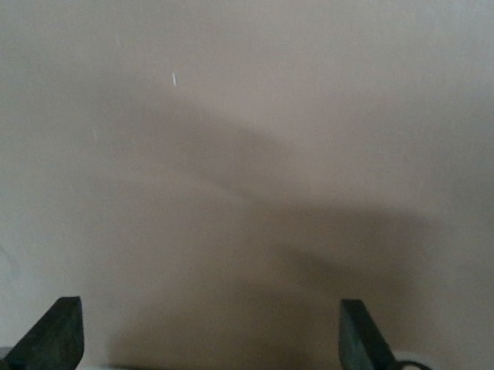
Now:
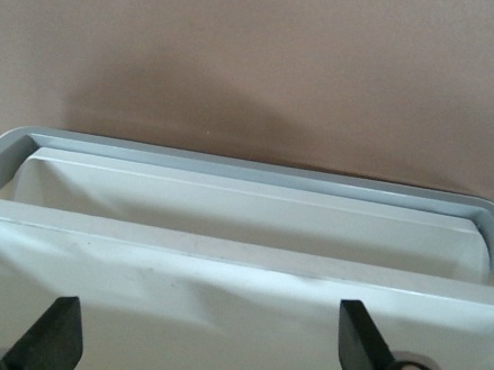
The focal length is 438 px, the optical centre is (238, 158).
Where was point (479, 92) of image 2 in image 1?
[449, 332]
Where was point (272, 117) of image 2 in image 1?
[287, 352]
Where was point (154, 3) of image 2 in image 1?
[186, 281]
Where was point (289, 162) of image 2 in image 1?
out of view
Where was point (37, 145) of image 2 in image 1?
out of view
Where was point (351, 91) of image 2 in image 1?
hidden
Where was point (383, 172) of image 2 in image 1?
out of view
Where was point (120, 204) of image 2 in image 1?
out of view
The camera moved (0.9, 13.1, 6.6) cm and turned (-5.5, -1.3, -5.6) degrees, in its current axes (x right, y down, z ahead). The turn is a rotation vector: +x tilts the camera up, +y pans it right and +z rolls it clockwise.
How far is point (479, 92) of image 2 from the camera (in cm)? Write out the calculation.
Match in image 1: (449, 332)
Lens distortion: small
Corrected for the turn = (449, 332) rotated by (5.5, 1.3, 5.6) degrees = (438, 306)
Parallax in y = 306 − 92 = 214 px
Pixels from centre = 306 − 158 = 148 px
Depth = (focal length × move down − pixels from centre × move ahead) ÷ parallax = (438 × 13.1 − 148 × 6.6) ÷ 214 = (5737.8 − 976.8) ÷ 214 = 4761 ÷ 214 = 22.2 cm
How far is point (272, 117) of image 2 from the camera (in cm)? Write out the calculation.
Match in image 1: (287, 352)
Lens distortion: small
Corrected for the turn = (287, 352) rotated by (5.5, 1.3, 5.6) degrees = (279, 308)
Parallax in y = 308 − 117 = 191 px
Pixels from centre = 308 − 158 = 150 px
Depth = (focal length × move down − pixels from centre × move ahead) ÷ parallax = (438 × 13.1 − 150 × 6.6) ÷ 191 = (5737.8 − 990) ÷ 191 = 4747.8 ÷ 191 = 24.9 cm
